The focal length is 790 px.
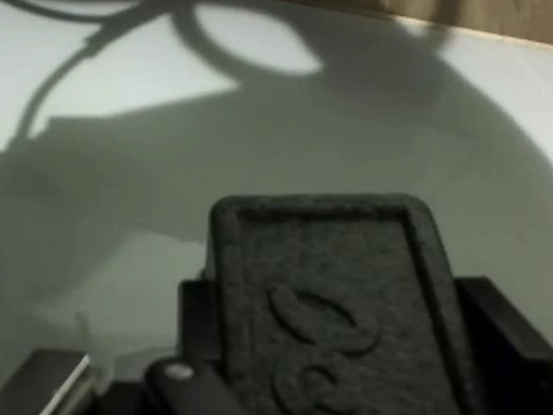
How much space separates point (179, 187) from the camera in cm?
34.9

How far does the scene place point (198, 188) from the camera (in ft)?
1.154

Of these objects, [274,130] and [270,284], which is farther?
[274,130]

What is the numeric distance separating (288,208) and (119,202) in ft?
0.579

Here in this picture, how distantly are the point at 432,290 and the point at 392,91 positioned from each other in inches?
12.73

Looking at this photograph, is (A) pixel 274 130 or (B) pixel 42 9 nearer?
(A) pixel 274 130

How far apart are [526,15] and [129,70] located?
0.317m

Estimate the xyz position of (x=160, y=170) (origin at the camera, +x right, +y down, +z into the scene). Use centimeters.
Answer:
(-5.3, -1.7, 35.8)

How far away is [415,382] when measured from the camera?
0.142 metres

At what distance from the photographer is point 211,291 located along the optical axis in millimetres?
154

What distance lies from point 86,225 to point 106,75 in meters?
0.135

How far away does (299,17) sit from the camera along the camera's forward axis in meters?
0.533

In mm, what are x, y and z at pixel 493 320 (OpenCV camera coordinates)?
(40, 21, 150)

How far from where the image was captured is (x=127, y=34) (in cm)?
47.0

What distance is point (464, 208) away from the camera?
382 mm

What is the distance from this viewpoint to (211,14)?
0.513m

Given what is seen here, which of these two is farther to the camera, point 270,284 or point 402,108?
point 402,108
